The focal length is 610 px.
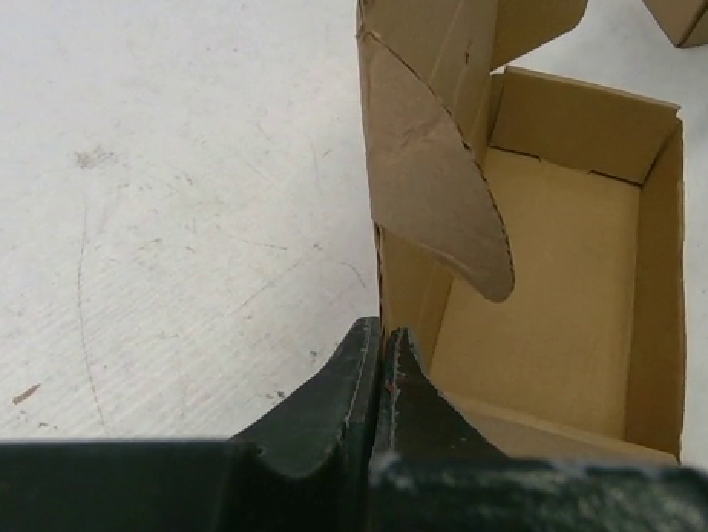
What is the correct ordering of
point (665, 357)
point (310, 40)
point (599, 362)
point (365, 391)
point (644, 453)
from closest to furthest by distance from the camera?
point (365, 391) < point (644, 453) < point (665, 357) < point (599, 362) < point (310, 40)

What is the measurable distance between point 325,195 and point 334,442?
25.6 centimetres

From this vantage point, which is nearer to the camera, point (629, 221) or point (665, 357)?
point (665, 357)

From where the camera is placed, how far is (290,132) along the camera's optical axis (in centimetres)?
34.6

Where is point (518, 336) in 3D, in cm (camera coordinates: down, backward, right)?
(3.3, -27.8, 7.7)

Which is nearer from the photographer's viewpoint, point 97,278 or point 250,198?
point 97,278

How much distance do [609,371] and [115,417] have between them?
0.729ft

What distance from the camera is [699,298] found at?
11.45 inches

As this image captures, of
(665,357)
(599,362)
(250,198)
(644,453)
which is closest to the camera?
(644,453)

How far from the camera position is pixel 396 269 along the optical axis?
15.4 cm

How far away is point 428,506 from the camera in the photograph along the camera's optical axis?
31 mm

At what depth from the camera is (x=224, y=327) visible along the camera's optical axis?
29.1cm

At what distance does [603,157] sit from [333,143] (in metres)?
0.15

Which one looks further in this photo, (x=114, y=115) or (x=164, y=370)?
(x=114, y=115)

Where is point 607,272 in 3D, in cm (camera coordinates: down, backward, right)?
(0.3, -29.4, 12.8)

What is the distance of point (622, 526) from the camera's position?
0.096 feet

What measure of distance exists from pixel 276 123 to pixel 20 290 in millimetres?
157

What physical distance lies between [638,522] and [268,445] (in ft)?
0.17

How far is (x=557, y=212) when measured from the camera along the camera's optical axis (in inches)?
12.30

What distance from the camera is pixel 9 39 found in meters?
0.39

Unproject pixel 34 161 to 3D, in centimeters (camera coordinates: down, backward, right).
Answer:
(-5.7, -34.0, -17.3)

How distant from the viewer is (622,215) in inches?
12.24

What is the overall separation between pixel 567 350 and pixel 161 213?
0.22 metres
